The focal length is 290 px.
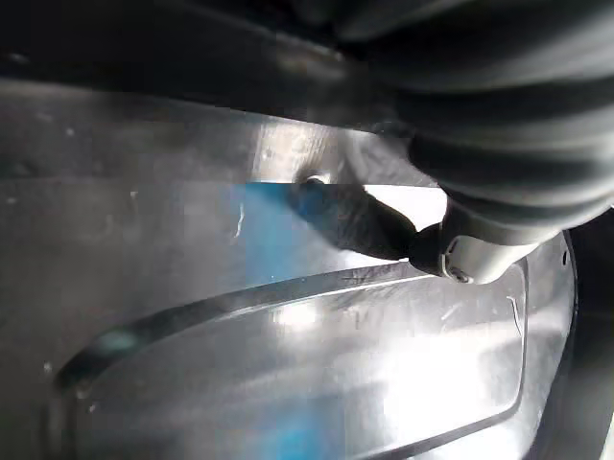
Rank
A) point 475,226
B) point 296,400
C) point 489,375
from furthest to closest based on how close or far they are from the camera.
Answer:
point 489,375
point 296,400
point 475,226

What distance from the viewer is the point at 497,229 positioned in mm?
73

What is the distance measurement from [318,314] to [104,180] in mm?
74

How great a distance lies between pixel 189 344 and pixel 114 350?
0.059 feet

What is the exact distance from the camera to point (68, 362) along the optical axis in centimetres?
7.2

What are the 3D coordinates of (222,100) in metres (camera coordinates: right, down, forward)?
(-0.024, -0.036, 0.075)

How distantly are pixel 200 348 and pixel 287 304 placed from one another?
2.9cm

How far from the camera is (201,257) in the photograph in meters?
0.084

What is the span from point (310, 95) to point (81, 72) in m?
0.051

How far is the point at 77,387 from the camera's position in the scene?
7.2 cm

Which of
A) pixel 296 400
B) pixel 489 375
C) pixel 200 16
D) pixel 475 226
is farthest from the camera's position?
pixel 489 375

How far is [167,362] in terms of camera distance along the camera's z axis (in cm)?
8.1

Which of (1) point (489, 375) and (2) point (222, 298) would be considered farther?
(1) point (489, 375)

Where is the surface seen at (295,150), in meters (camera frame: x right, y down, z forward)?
(-0.006, -0.028, 0.090)

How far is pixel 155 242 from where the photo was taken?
0.078 m

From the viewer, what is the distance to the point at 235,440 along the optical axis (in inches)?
3.60

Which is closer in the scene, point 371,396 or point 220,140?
point 220,140

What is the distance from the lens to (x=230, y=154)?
0.270 feet

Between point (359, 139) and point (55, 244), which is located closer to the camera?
point (55, 244)

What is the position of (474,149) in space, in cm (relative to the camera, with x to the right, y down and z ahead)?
(3.3, -1.9, 6.0)

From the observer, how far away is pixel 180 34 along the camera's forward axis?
56 millimetres

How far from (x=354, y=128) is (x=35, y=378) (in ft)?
0.353

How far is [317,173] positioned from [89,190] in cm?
6.2
